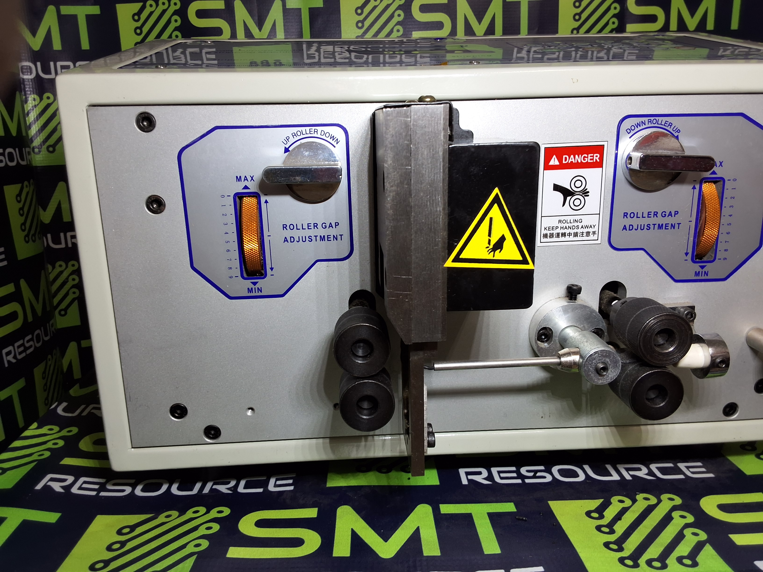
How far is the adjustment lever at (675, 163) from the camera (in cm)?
28.9
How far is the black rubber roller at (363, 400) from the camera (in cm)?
27.9
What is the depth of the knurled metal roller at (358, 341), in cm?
27.3
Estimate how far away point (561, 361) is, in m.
0.275
